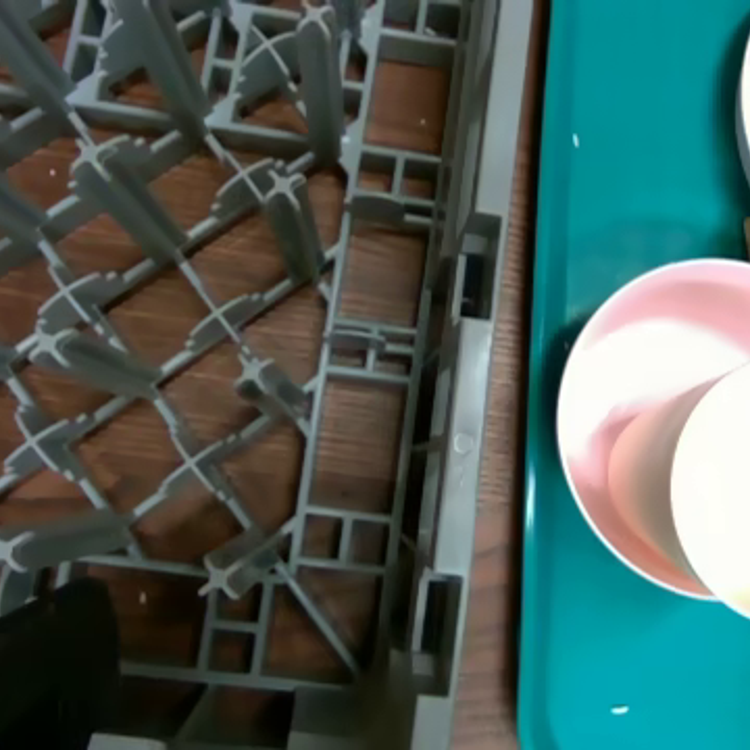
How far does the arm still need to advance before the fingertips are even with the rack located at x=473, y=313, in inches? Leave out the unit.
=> 4.1
